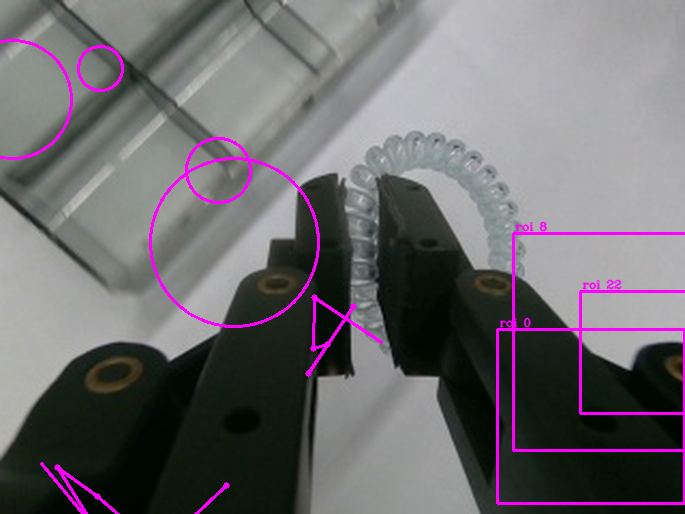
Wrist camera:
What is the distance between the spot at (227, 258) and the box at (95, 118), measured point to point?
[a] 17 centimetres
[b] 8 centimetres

[b]

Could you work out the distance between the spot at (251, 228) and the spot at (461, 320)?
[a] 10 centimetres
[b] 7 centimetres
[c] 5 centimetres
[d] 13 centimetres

[d]

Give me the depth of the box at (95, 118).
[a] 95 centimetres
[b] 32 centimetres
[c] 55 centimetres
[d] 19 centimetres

[d]

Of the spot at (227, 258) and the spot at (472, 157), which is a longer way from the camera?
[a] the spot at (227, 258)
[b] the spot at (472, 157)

[a]

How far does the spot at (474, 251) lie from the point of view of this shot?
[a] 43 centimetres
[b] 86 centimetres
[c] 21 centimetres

[c]

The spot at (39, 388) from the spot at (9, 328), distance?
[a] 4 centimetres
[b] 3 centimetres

[b]

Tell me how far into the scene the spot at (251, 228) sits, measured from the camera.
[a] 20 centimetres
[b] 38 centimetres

[a]

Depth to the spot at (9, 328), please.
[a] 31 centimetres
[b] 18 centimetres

[b]

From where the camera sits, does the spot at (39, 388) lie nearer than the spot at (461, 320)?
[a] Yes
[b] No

[b]

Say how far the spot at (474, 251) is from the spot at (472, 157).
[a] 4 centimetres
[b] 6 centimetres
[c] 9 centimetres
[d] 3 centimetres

[c]

